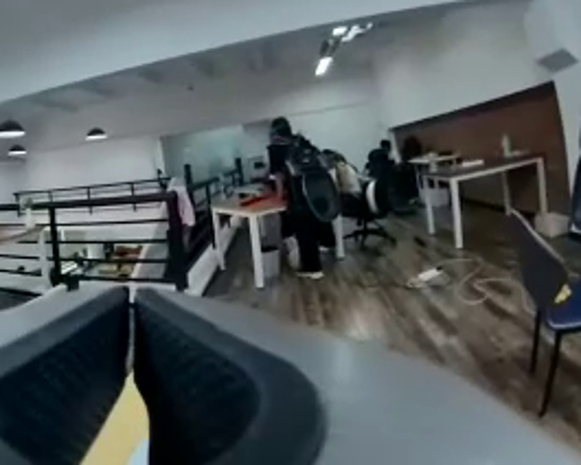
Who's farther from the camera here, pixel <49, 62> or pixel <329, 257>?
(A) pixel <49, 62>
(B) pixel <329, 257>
B
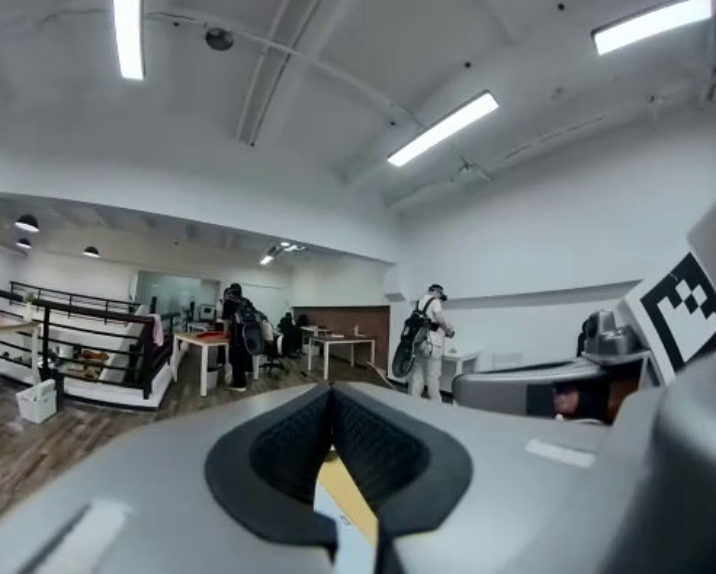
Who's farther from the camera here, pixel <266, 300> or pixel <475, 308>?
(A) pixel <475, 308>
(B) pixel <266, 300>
B
